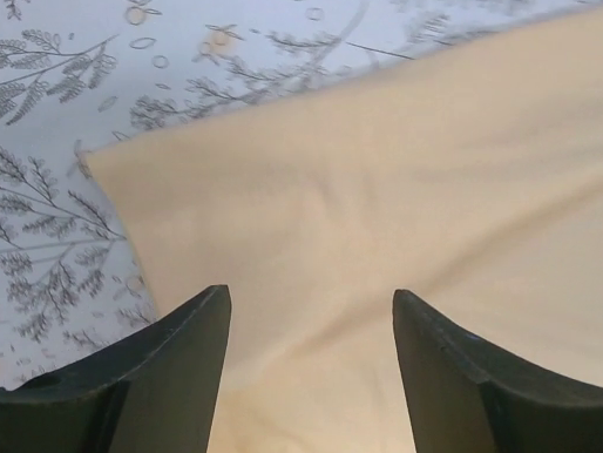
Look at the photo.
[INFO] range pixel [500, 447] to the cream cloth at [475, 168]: 215 millimetres
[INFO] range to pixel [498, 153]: 255 millimetres
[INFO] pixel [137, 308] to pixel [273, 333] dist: 77 millimetres
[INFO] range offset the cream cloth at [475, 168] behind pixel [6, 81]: 34 millimetres
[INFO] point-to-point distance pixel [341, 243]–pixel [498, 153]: 101 millimetres
